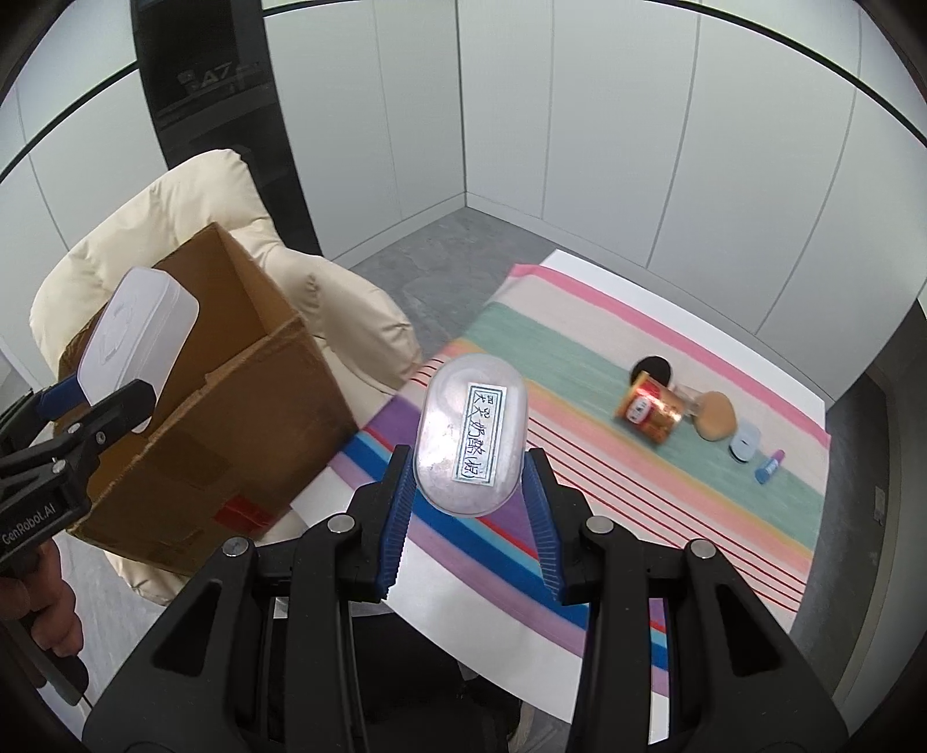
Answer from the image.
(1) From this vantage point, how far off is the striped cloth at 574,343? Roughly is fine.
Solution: 44 centimetres
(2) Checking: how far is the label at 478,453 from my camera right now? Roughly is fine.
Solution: 12 centimetres
